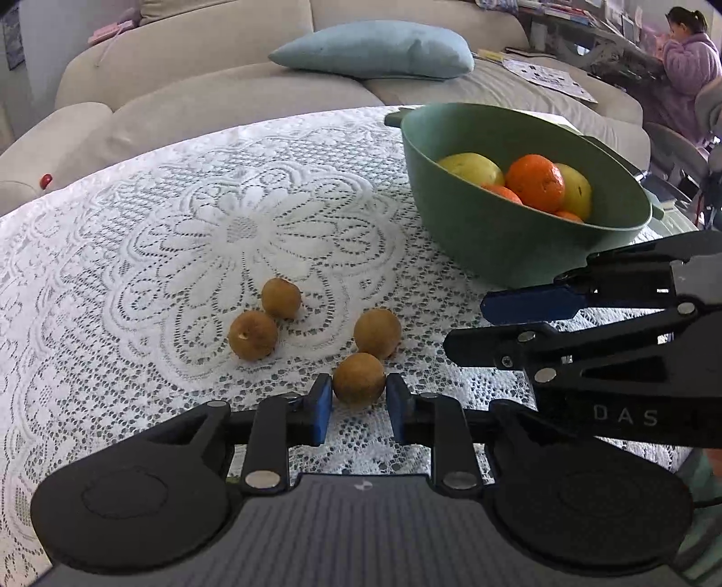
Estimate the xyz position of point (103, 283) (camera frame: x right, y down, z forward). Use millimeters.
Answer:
(-217, -15, 220)

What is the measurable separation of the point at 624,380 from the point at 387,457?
0.111 meters

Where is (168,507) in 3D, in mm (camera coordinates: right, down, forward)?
(-36, 38, 45)

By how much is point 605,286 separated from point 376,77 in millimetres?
712

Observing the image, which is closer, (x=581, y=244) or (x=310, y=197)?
(x=581, y=244)

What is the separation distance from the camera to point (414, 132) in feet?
0.738

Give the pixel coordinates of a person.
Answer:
[691,59]

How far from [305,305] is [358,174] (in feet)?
0.560

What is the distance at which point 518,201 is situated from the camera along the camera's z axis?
0.179m

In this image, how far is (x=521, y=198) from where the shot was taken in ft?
0.692

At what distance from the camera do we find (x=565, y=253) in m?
0.157

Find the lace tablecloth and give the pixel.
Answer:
(136, 253)

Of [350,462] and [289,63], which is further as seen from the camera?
[289,63]

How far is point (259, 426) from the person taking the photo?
8.4 centimetres

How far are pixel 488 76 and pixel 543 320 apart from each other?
836 mm

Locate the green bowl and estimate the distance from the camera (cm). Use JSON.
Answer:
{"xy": [474, 244], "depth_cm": 18.8}

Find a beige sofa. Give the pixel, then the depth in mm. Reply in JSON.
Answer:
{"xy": [217, 86], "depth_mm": 587}

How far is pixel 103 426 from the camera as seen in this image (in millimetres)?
145

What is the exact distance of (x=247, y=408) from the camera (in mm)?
163

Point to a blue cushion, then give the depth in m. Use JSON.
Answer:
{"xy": [375, 50], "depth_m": 0.564}

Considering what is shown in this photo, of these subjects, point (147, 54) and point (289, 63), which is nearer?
point (289, 63)

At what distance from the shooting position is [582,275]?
0.441ft
